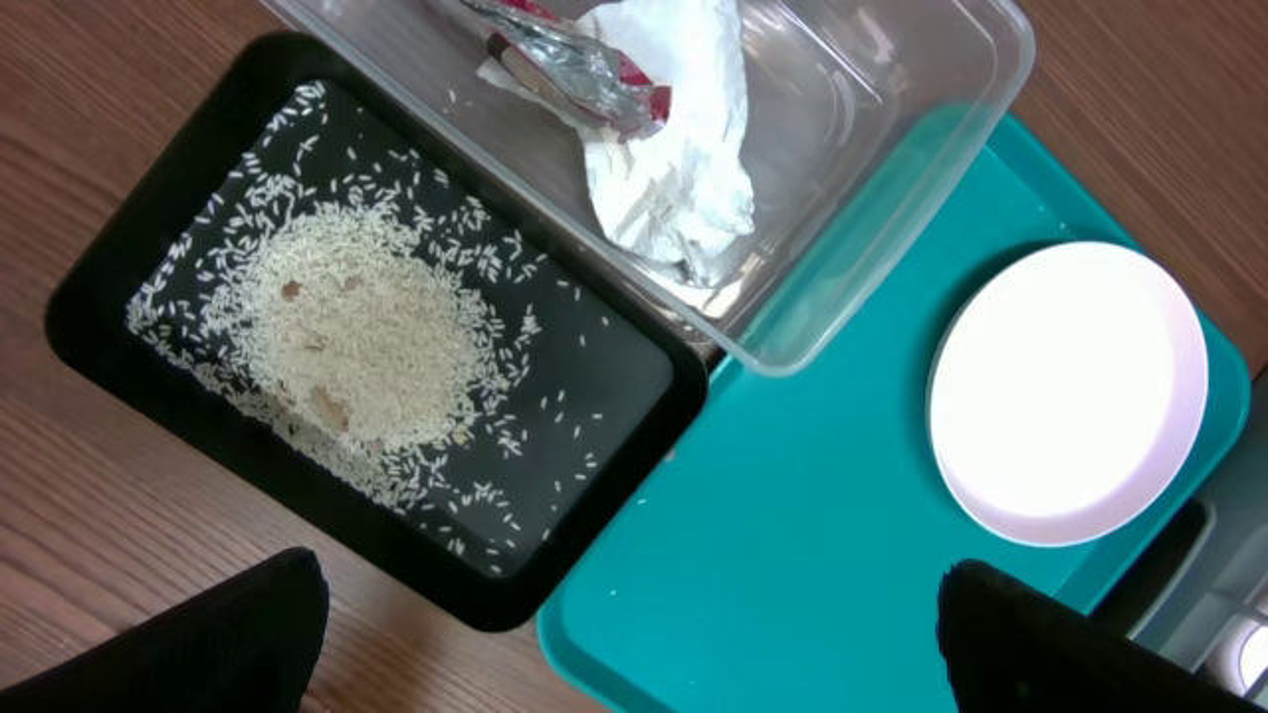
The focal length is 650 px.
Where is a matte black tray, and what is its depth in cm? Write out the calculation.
Pixel: (609, 377)
Edge pixels: (151, 168), (604, 525)
Size in pixels = √((604 − 151)² + (525 − 168)²) = 577 px
True size ≈ 29.7 cm
Distance from the camera = focal length × true size ÷ size in pixels = 650 × 29.7 ÷ 577 = 33.5 cm
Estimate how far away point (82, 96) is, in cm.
31.0
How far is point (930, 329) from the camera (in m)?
0.386
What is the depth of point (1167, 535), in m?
0.415
